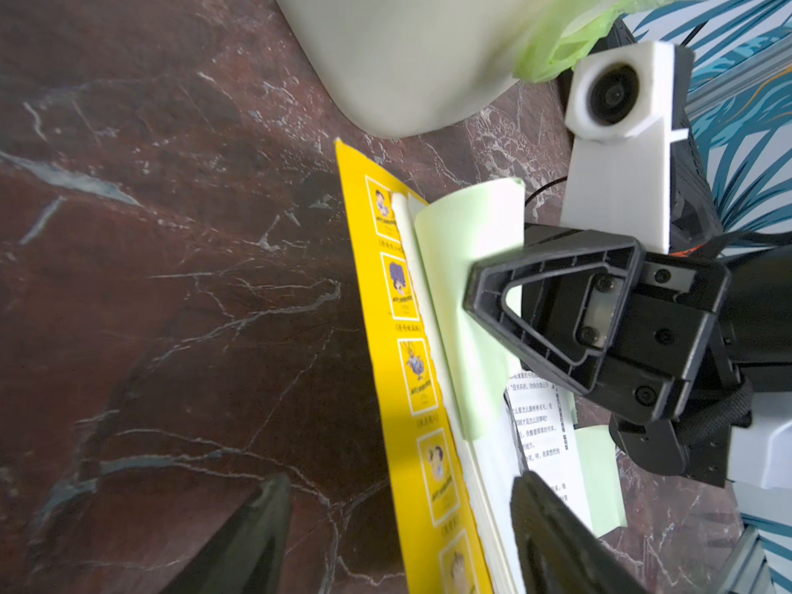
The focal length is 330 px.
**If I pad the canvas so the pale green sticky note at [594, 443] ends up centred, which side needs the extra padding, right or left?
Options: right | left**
right

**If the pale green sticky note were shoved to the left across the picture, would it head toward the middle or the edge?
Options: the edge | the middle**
the middle

